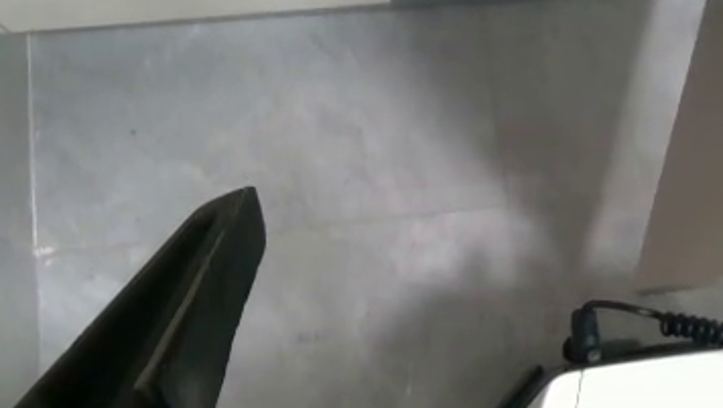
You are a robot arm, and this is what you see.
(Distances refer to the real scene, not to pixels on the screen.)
point-to-point distance pixel <325, 94>–pixel <592, 317>: 0.42 m
closest to lens, pixel <592, 317> or pixel <437, 128>: Pixel <592, 317>
camera range to pixel <594, 248>: 0.77 m
camera depth of pixel <569, 262>: 0.77 m
